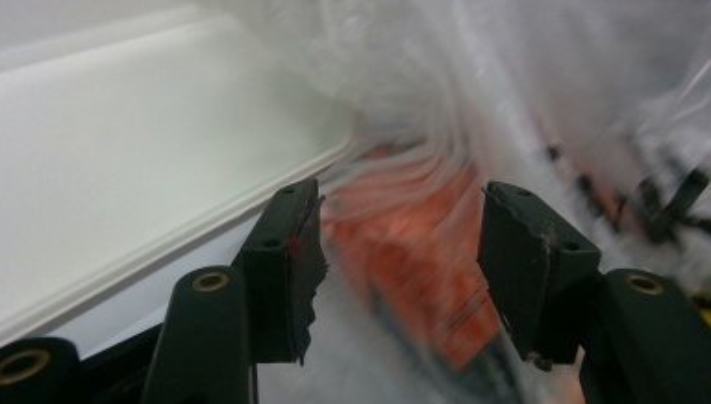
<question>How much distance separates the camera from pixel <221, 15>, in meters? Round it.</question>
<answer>0.31</answer>
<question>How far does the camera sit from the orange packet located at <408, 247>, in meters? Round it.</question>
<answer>0.16</answer>
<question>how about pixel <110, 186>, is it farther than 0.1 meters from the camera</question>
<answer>yes</answer>
